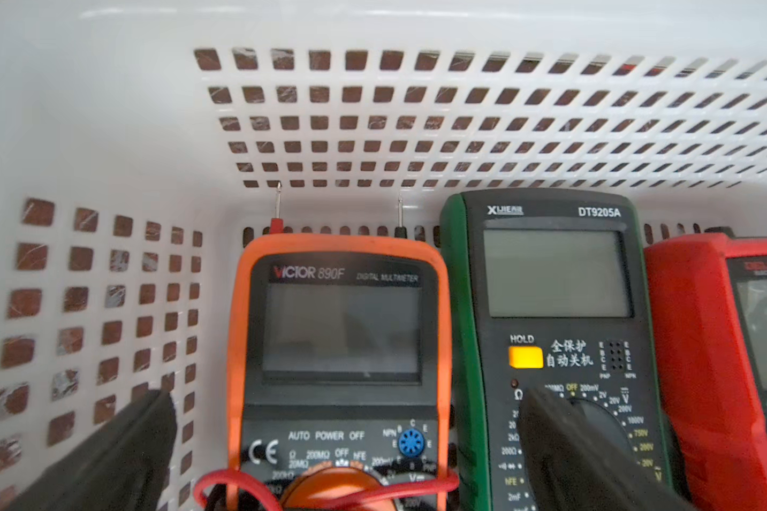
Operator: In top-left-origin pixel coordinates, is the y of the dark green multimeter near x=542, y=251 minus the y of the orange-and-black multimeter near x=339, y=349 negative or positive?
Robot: negative
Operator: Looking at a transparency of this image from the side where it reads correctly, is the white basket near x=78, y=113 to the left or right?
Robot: left
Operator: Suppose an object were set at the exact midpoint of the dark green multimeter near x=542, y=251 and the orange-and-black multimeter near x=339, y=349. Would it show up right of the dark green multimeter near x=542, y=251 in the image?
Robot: no
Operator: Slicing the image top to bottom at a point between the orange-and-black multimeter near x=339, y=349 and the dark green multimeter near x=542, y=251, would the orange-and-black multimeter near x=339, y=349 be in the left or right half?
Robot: left
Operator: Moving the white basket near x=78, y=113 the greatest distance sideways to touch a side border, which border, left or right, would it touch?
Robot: right
